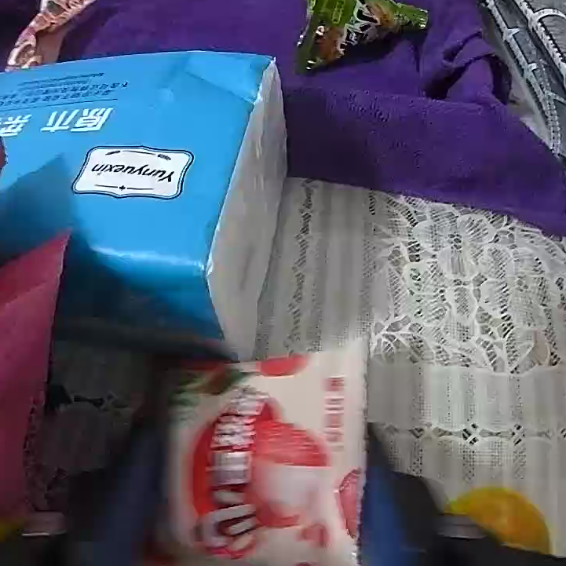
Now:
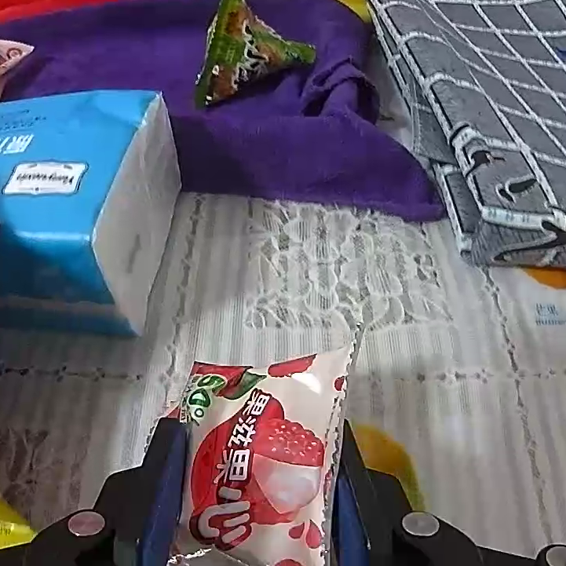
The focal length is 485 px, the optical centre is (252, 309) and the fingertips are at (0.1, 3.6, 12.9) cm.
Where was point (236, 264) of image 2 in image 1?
[359, 275]
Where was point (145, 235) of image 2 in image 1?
[258, 241]
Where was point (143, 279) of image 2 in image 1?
[253, 296]
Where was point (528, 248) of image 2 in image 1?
out of view
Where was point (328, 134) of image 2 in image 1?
[471, 125]
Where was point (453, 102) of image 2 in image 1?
out of view
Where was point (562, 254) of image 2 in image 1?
out of view
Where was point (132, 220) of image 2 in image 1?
[248, 227]
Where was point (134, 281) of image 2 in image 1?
[245, 301]
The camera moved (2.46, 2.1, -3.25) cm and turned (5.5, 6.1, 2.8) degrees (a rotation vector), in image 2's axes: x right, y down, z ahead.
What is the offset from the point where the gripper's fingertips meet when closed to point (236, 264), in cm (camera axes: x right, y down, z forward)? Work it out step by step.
Match in image 1: (359, 275)
Lens distortion: small
With the camera's turn undone = (359, 275) rotated by (-5.5, -6.1, -2.8) degrees = (305, 318)
Disparity in x = 305 − 236 = 69 px
Pixels from centre = 305 − 252 = 53 px
Depth = (focal length × move right − pixels from centre × move ahead) / disparity = (485 × 2.46 − 53 × (-3.25)) / 69 = (1193.1 − (-172.25)) / 69 = 1365.35 / 69 = 19.8 cm
Right of the camera = (x − centre x) × depth / focal length = (236 − 252) × 19.8 / 485 = -0.7 cm
Down from the camera = (y − centre y) × depth / focal length = (264 − 309) × 19.8 / 485 = -1.8 cm
From the fingertips = (right, down, depth) − fingertips = (-0.7, -1.8, 19.8) − (0.1, 3.6, 12.9) = (-0.8, -5.4, 6.9) cm
Is that point where the fingertips would close? no
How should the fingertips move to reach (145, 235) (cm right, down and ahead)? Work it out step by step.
Match in image 1: (258, 241)
Lens distortion: small
With the camera's turn undone = (258, 241) rotated by (-5.5, -6.1, -2.8) degrees = (204, 289)
Disparity in x = 204 − 145 = 59 px
Pixels from centre = 204 − 252 = -48 px
Depth = (focal length × move right − pixels from centre × move ahead) / disparity = (485 × 2.46 − (-48) × (-3.25)) / 59 = (1193.1 − 156) / 59 = 1037.1 / 59 = 17.6 cm
Right of the camera ≈ -4.0 cm
Down from the camera ≈ -2.8 cm
From the fingertips = (right, down, depth) − fingertips = (-4.0, -2.8, 17.6) − (0.1, 3.6, 12.9) = (-4.1, -6.4, 4.7) cm
Is that point where the fingertips would close? no
